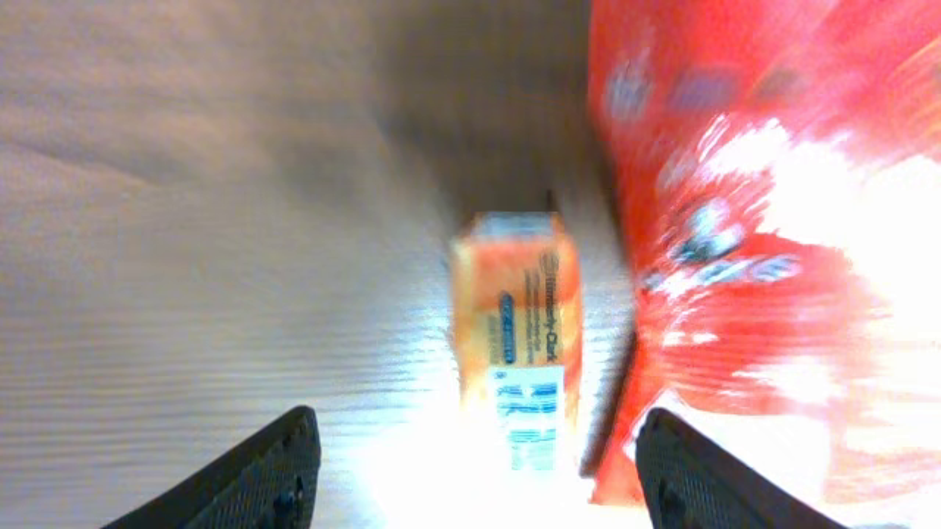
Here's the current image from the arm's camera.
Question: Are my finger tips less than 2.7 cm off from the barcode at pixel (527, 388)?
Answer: yes

